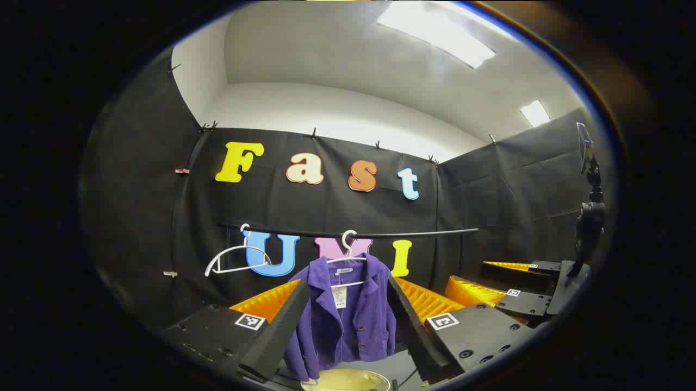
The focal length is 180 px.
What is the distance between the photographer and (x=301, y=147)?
3.704 ft

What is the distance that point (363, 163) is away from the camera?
1218mm

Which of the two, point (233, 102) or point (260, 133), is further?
point (233, 102)

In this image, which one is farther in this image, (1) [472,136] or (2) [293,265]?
(1) [472,136]

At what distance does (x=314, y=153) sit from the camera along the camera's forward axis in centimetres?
114.5

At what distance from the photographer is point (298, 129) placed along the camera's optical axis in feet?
3.903

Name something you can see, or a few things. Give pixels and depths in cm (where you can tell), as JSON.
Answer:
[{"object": "laundry hamper", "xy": [345, 379]}, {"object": "dark horizontal rail", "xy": [424, 234], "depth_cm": 47.5}, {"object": "purple jacket", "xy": [348, 320], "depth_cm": 44.0}, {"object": "white hanger", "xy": [348, 255]}]

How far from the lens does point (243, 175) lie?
937 millimetres

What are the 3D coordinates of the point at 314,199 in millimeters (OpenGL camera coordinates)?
(-205, 3, -1036)

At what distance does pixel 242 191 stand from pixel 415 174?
124.4 cm

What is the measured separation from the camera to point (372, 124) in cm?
189.4

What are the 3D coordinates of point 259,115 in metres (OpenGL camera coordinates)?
(-0.998, 1.066, -1.557)

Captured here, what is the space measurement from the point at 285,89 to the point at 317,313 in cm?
263.5

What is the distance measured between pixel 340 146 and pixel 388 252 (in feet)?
2.969

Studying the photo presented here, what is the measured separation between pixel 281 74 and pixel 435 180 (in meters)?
2.529

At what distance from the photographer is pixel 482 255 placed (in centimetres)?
73.5

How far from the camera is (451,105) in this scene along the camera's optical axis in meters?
1.827

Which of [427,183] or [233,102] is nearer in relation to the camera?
[427,183]
